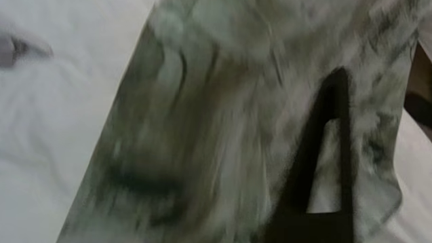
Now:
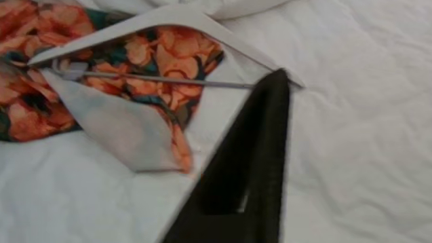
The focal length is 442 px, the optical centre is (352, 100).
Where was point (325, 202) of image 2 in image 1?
[51, 181]
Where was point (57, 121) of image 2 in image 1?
out of view
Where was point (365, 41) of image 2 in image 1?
[134, 6]
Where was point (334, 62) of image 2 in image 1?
[92, 26]
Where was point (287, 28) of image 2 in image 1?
out of view
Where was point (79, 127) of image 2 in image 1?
out of view
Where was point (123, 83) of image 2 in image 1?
out of view
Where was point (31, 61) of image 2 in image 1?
out of view
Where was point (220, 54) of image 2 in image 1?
out of view
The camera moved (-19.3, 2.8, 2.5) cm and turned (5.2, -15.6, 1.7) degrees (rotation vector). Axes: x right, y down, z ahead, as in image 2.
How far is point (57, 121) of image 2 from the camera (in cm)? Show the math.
Same point in image 1: out of view, so can't triangulate
Depth ≈ 67.4 cm
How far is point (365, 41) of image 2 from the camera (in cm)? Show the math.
Same point in image 1: (134, 6)
Lens distortion: small
Corrected for the turn = (134, 6) rotated by (-5.2, 15.6, -1.7) degrees = (269, 58)
Shift in x = 269 − 365 = -96 px
Pixels from centre = 269 − 352 = -83 px
Depth = (focal length × move right − pixels from centre × move ahead) / shift = (442 × (-19.3) − (-83) × 2.5) / (-96) = (-8530.6 − (-207.5)) / (-96) = -8323.1 / (-96) = 86.7 cm
